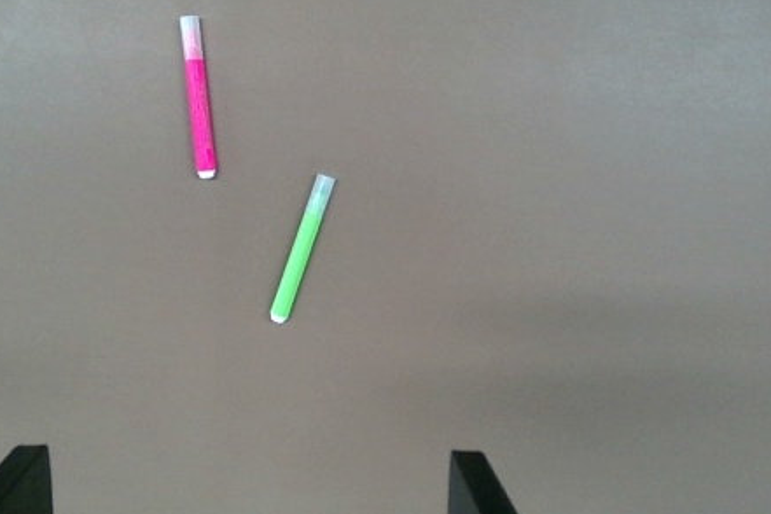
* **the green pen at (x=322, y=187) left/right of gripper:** right
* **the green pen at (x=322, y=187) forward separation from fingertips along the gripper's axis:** 0.413 metres
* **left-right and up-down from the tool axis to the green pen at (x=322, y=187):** right by 0.032 metres, up by 0.040 metres
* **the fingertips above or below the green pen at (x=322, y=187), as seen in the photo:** below
